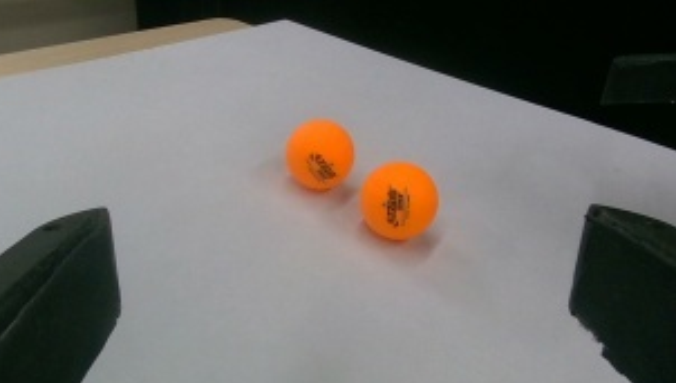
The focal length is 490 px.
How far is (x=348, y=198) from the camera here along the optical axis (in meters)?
0.288

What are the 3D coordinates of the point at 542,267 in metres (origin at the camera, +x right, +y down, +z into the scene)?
(0.108, 0.040, 0.267)

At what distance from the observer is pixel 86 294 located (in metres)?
0.074

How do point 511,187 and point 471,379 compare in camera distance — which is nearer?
point 471,379

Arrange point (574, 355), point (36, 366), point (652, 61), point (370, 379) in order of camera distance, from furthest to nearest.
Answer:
1. point (652, 61)
2. point (574, 355)
3. point (370, 379)
4. point (36, 366)

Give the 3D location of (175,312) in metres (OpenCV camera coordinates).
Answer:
(-0.067, 0.050, 0.195)

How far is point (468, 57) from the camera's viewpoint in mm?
876

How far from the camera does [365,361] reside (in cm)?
19.4

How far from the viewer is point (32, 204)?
0.232 meters

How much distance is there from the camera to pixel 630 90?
26.2cm

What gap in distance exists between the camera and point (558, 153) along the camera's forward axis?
0.387m

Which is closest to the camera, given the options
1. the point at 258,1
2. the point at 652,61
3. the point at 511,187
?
the point at 652,61

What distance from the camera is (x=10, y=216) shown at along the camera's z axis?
22.2 centimetres

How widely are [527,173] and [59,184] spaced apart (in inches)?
11.80

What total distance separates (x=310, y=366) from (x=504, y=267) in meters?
0.125

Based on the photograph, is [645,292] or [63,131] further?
[63,131]

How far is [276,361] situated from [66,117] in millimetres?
229

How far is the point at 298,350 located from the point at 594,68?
2.396 feet

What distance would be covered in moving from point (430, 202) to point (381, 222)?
26 mm

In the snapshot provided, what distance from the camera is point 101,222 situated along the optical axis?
0.258 feet

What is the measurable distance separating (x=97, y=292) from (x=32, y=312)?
0.056 feet

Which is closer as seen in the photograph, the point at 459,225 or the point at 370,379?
the point at 370,379

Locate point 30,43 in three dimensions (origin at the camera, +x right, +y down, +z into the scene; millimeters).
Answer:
(-916, -441, 1366)
